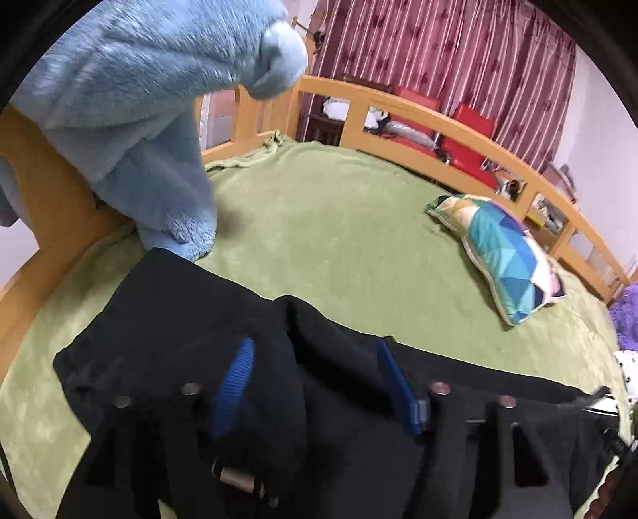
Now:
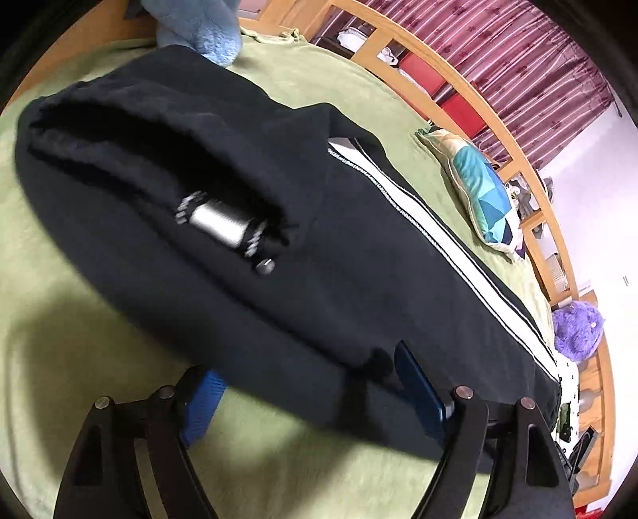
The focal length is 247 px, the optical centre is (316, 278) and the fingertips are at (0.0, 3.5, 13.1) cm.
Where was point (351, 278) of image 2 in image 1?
[348, 476]
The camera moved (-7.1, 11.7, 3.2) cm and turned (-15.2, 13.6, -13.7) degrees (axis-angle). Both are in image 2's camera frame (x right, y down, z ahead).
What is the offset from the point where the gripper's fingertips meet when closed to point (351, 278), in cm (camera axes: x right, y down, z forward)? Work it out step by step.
Match in image 1: (348, 476)
Lens distortion: too large to triangulate
Estimated depth ≈ 15.0 cm
Right of the camera = (x - centre x) * depth / focal length = (351 - 316) * 15.0 / 247 = 2.1 cm
Down from the camera = (y - centre y) * depth / focal length = (278 - 278) * 15.0 / 247 = 0.0 cm
From the fingertips = (right, down, depth) - fingertips = (2.1, 0.0, 15.0) - (0.0, 3.5, 13.1) = (2.1, -3.5, 1.9) cm
Between the fingers? no
